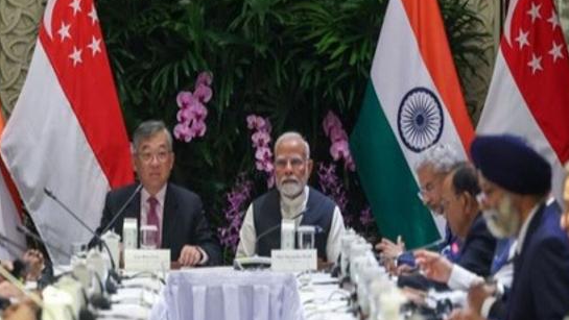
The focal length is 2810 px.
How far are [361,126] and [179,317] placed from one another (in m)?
3.91

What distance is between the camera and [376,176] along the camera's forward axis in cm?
1571

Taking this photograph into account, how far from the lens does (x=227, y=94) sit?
15793mm

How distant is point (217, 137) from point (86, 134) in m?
0.88

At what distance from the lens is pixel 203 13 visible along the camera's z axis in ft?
52.5

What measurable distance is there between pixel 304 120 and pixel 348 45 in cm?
56

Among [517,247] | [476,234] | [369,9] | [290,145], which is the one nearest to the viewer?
[517,247]

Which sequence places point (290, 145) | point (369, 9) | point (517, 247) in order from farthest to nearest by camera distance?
1. point (369, 9)
2. point (290, 145)
3. point (517, 247)

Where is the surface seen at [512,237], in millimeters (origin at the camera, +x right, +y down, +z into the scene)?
(714, 242, 8829)

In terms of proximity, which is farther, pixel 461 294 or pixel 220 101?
pixel 220 101

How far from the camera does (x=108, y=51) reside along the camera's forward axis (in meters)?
16.1

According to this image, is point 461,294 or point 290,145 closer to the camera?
point 461,294

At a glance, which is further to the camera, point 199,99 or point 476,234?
point 199,99

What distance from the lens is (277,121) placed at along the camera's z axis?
16.0m

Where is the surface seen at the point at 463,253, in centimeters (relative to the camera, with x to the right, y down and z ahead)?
(71, 37, 1115)

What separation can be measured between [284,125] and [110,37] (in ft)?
3.68

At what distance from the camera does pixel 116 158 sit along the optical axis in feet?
50.6

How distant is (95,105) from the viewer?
1548 centimetres

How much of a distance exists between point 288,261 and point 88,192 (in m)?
2.93

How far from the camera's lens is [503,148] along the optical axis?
8760 mm

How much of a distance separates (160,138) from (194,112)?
7.72 feet

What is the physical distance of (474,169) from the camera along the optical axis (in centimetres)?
1118

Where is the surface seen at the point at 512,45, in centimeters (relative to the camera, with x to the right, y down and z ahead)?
(125, -63, 1543)
